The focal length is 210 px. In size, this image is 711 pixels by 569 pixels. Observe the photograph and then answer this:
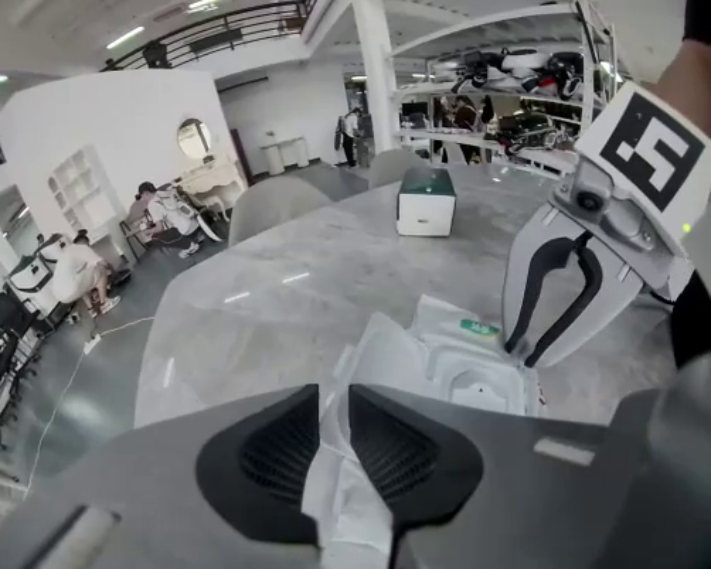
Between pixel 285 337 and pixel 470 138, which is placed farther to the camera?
pixel 470 138

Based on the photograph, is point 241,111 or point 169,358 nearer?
point 169,358

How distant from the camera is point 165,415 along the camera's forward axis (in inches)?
5.99

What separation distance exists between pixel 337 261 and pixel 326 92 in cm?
630.4

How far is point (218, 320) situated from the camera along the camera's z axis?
250 millimetres

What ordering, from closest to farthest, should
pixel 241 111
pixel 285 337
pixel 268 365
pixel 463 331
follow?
pixel 463 331 < pixel 268 365 < pixel 285 337 < pixel 241 111

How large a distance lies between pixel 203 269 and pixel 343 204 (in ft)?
1.141

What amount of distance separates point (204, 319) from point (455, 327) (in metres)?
0.307

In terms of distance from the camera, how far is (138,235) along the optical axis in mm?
2292

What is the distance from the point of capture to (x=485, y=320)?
0.213 metres

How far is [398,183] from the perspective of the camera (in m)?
0.593

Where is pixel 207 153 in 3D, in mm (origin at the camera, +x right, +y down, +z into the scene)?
(-2102, -1919, 2356)

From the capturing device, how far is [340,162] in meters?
5.437

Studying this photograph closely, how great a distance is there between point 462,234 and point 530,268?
22.8 cm

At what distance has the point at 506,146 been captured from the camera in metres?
1.113

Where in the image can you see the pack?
(356,520)

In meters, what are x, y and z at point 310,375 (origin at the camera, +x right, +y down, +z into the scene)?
(-0.041, 0.086, 0.188)

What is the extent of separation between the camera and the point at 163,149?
6.557ft
